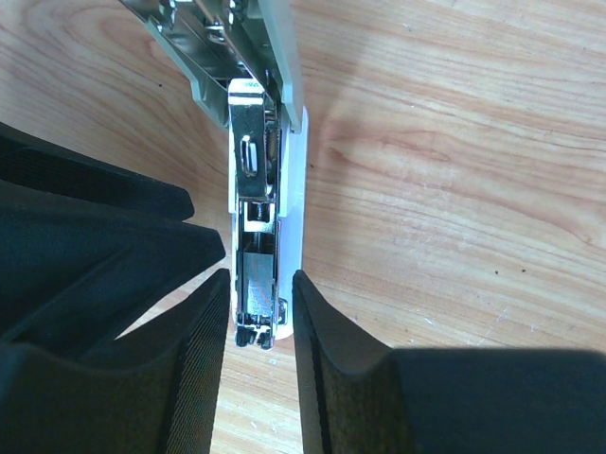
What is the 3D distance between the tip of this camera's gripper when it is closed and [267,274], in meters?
0.004

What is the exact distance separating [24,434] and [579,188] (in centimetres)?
18.3

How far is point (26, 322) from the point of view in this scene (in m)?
0.11

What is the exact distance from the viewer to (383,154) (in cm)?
16.3

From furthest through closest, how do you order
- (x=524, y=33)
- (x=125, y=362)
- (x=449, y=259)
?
1. (x=449, y=259)
2. (x=524, y=33)
3. (x=125, y=362)

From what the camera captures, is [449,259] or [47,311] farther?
[449,259]

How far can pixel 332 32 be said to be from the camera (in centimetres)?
15.3

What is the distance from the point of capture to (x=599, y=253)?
0.17m

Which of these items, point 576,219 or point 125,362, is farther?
point 576,219

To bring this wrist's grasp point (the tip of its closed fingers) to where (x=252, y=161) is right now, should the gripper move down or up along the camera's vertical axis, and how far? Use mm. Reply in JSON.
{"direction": "up", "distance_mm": 40}

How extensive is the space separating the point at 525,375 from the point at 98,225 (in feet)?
0.36

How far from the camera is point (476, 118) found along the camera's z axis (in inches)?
6.14

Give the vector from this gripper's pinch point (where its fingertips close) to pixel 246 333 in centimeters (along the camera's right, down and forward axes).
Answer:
(-0.7, 2.3, 1.2)

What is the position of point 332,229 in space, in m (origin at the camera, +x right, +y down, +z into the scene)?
(0.012, 0.001, 0.175)

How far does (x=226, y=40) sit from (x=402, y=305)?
13.4 cm

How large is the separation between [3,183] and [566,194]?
7.33 inches

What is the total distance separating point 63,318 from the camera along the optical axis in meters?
0.12

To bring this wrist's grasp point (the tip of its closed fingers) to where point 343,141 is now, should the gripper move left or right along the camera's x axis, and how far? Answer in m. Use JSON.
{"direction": "right", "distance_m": 0.031}

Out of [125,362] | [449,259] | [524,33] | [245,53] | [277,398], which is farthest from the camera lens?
[277,398]

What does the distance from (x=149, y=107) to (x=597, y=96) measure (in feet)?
0.56

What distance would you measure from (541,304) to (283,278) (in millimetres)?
107

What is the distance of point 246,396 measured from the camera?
0.672ft

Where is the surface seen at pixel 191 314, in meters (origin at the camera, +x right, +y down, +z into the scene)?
(-0.027, 0.021, 0.097)

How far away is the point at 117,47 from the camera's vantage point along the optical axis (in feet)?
0.53

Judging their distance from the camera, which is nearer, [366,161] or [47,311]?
[47,311]

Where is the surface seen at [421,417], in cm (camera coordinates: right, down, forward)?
(0.9, 1.5, 3.2)

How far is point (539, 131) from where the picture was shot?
155mm
